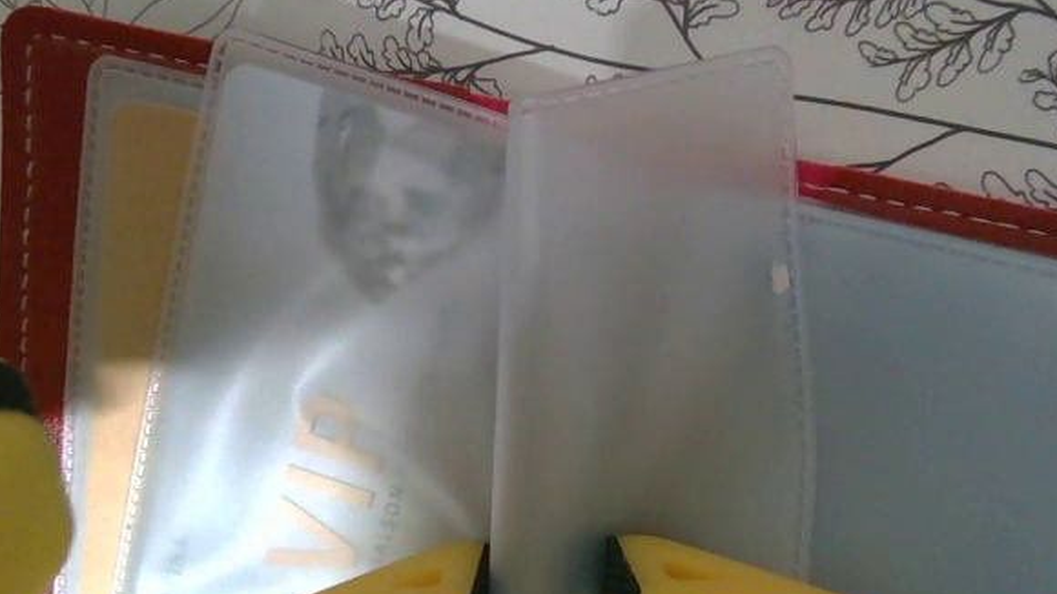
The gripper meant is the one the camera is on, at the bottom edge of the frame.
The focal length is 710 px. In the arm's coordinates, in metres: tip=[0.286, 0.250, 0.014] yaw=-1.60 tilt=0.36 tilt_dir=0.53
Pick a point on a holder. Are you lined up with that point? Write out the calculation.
Holder: pixel (37, 226)
Where the gripper would land: (553, 569)
Offset right in the image ≈ -0.068 m
Offset up in the image ≈ 0.046 m
Image right, in the arm's axes = (cos(yaw), sin(yaw)) = (cos(-1.60), sin(-1.60)) = (-0.029, -1.000)
Image up, in the arm's axes = (-sin(yaw), cos(yaw)) = (1.000, -0.029)
Move = offset right · image right + offset up · image up = -0.068 · (-0.029, -1.000) + 0.046 · (1.000, -0.029) = (0.048, 0.067) m
Target = tip + move = (0.286, 0.250) + (0.048, 0.067) = (0.334, 0.317) m
Distance to move = √(0.048² + 0.067²) = 0.082 m
Lined up (within 0.02 m)? 0.082 ≥ 0.02, so no
